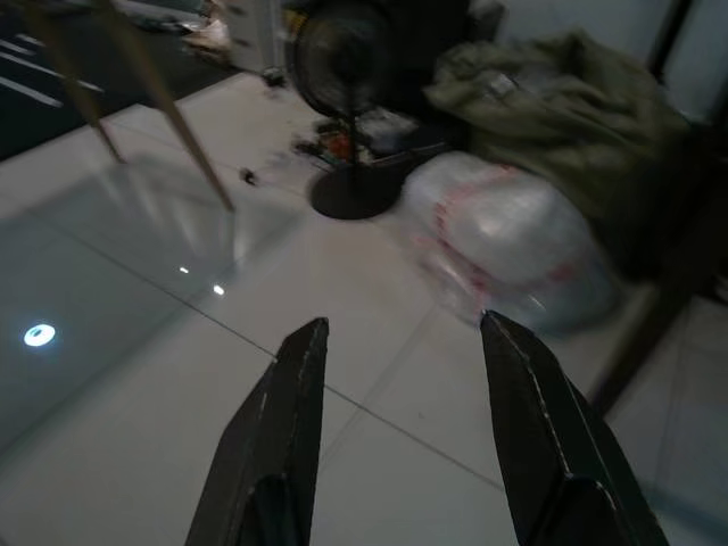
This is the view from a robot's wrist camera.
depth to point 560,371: 3.3 in
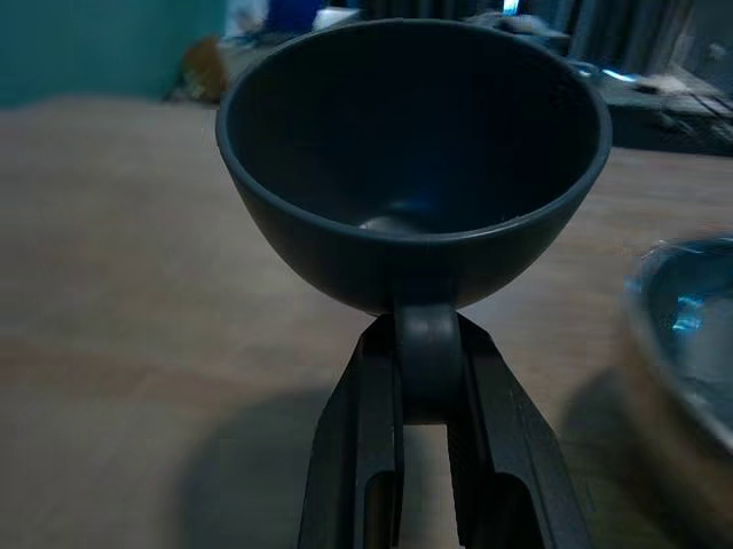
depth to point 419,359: 3.2 in
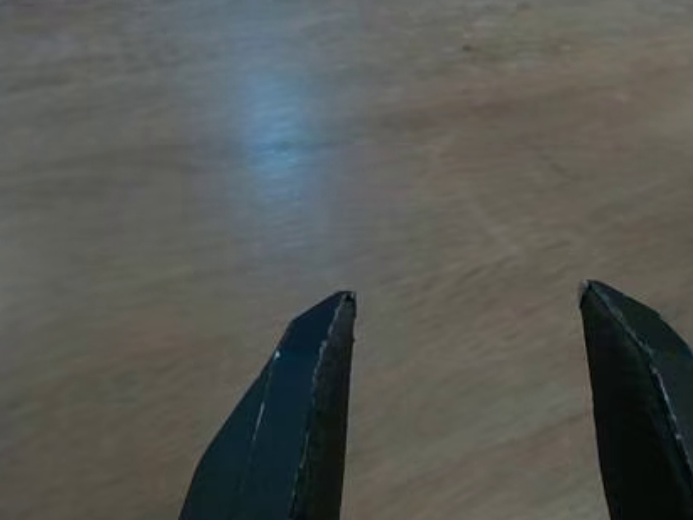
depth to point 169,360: 7.6 in
